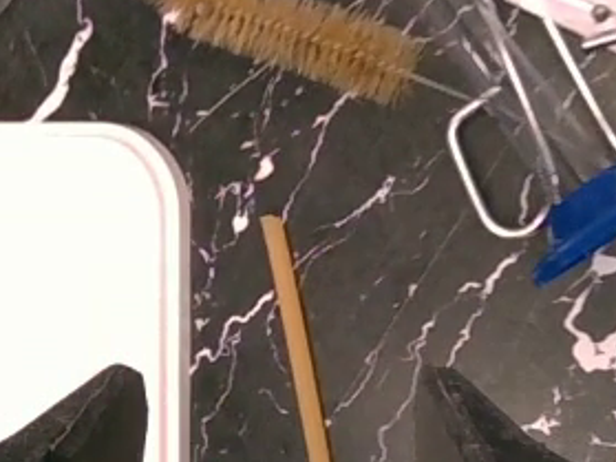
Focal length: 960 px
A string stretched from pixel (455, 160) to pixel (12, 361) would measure nineteen centimetres.
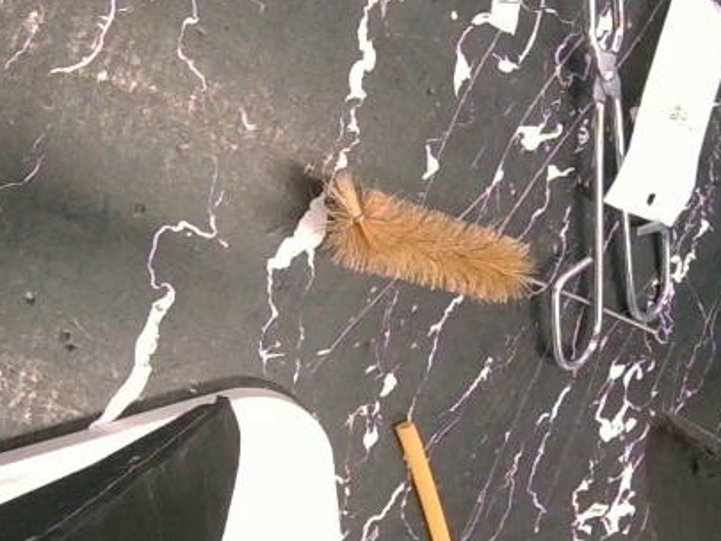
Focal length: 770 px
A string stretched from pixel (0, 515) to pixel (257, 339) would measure seventeen centimetres.
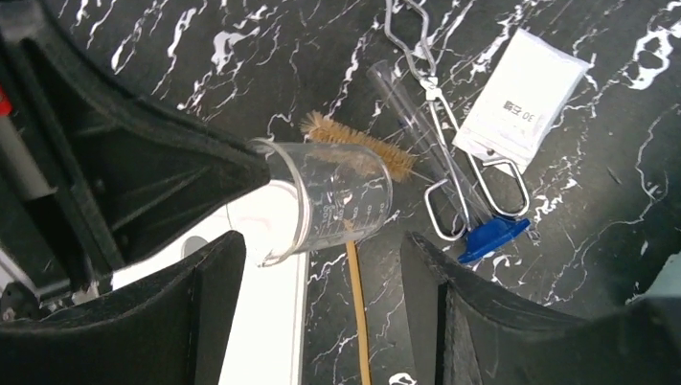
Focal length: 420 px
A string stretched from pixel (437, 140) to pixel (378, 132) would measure five centimetres.
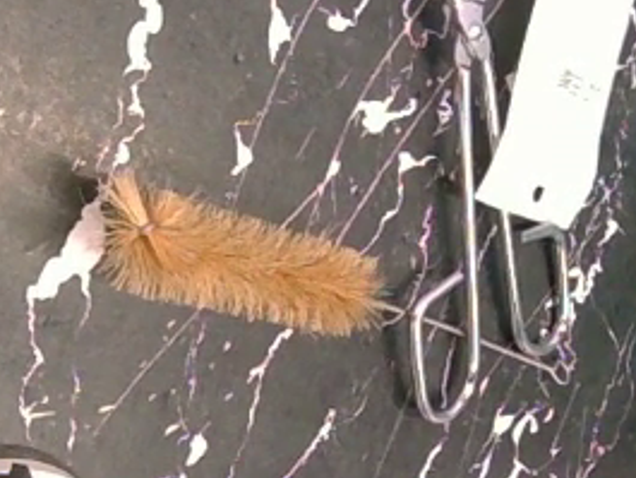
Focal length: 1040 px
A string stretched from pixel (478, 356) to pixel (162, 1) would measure fifteen centimetres.
